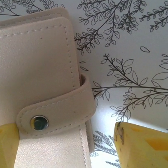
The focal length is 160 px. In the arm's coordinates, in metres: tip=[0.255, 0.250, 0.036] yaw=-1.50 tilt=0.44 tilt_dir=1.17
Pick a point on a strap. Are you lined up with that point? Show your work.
Strap: at (55, 108)
Going straight down, the gripper lands at: (66, 130)
Offset right in the picture ~ -0.004 m
Offset up in the picture ~ 0.015 m
Picture right, in the arm's axes = (cos(yaw), sin(yaw)) = (cos(-1.50), sin(-1.50)) = (0.071, -0.997)
Picture up, in the arm's axes = (-sin(yaw), cos(yaw)) = (0.997, 0.071)
Move = offset right * picture right + offset up * picture up = -0.004 * (0.071, -0.997) + 0.015 * (0.997, 0.071) = (0.015, 0.005) m
New position = tip + move = (0.255, 0.250) + (0.015, 0.005) = (0.270, 0.255) m
Distance to move = sqrt(0.015**2 + 0.005**2) = 0.016 m
Lined up (within 0.02 m)? 0.016 < 0.02, so yes
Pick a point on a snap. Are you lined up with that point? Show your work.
Snap: at (38, 122)
Going straight down, the gripper lands at: (66, 130)
Offset right in the picture ~ -0.012 m
Offset up in the picture ~ 0.008 m
Picture right, in the arm's axes = (cos(yaw), sin(yaw)) = (cos(-1.50), sin(-1.50)) = (0.071, -0.997)
Picture up, in the arm's axes = (-sin(yaw), cos(yaw)) = (0.997, 0.071)
Move = offset right * picture right + offset up * picture up = -0.012 * (0.071, -0.997) + 0.008 * (0.997, 0.071) = (0.007, 0.013) m
New position = tip + move = (0.255, 0.250) + (0.007, 0.013) = (0.262, 0.263) m
Distance to move = sqrt(0.007**2 + 0.013**2) = 0.015 m
Lined up (within 0.02 m)? 0.015 < 0.02, so yes
